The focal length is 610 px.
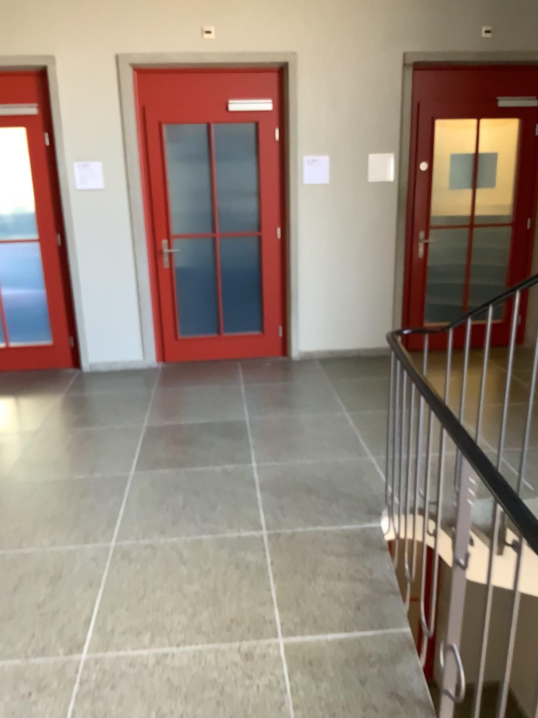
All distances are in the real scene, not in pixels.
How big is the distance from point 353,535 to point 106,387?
267cm

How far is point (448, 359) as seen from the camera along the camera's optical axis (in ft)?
10.7

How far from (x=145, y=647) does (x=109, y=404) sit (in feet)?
8.12

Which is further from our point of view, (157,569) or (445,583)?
(157,569)

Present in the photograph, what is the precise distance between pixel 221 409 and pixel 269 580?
1.91m

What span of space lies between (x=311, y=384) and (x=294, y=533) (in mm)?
2029

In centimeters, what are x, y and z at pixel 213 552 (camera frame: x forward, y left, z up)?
(265, 24, -88)

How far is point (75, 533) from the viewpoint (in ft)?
9.21

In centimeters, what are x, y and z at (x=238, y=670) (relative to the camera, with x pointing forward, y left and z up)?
(203, 10, -107)

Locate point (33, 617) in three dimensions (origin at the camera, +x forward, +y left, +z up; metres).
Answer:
(2.29, 0.88, -1.00)

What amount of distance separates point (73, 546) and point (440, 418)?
5.85ft

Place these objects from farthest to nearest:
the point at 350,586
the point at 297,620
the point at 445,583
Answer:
1. the point at 350,586
2. the point at 297,620
3. the point at 445,583

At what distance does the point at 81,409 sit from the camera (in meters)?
4.30

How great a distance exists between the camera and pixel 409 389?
7.60ft

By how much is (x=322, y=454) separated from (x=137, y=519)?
1.17 metres

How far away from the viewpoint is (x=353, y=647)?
2.10m

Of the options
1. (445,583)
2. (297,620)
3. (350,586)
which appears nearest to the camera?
(445,583)

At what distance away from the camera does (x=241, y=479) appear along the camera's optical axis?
3283 mm

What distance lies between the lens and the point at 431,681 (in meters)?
1.93

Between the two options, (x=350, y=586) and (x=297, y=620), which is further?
(x=350, y=586)

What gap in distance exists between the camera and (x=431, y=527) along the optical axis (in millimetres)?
2029

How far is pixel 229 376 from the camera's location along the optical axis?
4.97 m
